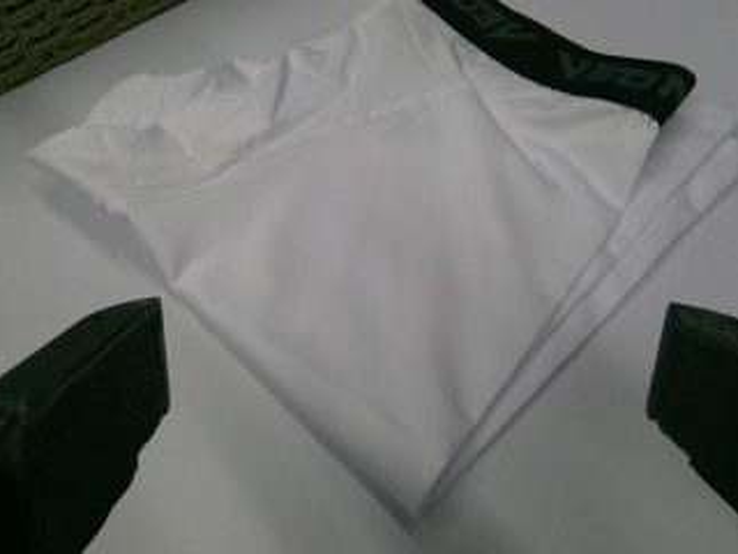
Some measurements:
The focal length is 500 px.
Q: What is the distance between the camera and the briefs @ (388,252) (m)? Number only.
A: 0.190
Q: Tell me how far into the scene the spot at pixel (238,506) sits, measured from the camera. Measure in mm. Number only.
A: 150
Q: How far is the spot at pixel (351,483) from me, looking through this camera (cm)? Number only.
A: 15.0
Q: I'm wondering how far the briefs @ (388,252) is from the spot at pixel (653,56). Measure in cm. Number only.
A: 18.9
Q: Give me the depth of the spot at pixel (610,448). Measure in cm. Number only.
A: 14.7
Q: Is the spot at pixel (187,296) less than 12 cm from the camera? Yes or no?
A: no
